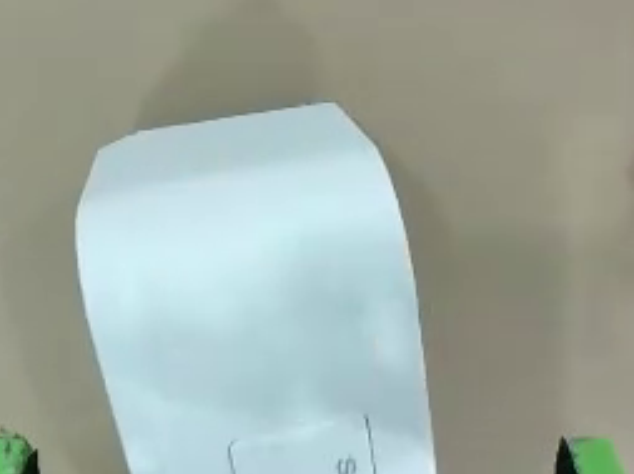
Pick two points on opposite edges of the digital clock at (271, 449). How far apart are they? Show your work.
True span ≈ 4.6 cm
Edge pixels: (132, 472), (429, 425)
Apparent span = sqrt((429 - 132)^2 + (472 - 425)^2) = 301 px
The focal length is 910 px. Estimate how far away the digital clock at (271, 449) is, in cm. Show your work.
Depth = focal length * true span / apparent span = 910 * 4.6 / 301 = 13.9 cm
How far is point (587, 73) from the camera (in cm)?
19.0
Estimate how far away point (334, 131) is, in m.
0.148
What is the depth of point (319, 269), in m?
0.129
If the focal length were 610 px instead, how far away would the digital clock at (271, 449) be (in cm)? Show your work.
Depth = focal length * true span / apparent span = 610 * 4.6 / 301 = 9.3 cm
